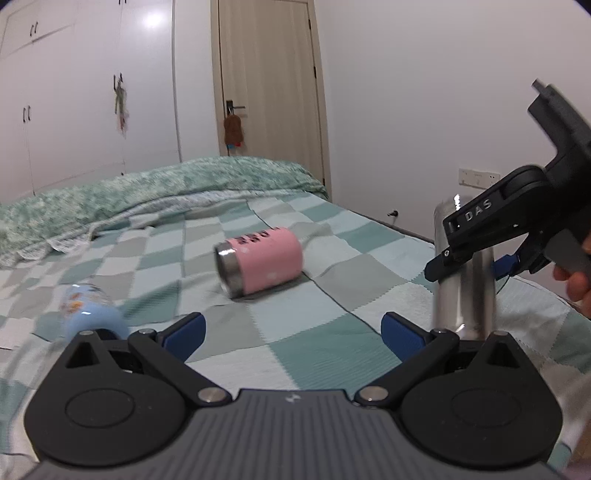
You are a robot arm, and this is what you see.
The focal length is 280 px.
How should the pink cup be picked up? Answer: Grip it around the middle so it doesn't roll
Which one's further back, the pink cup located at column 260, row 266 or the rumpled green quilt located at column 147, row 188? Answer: The rumpled green quilt
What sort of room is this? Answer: A bedroom
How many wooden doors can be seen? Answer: Just one
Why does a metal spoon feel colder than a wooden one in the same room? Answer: Metal conducts heat away from your hand faster than wood does.
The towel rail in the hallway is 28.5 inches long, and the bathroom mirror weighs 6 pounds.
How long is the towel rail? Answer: 28.5 inches
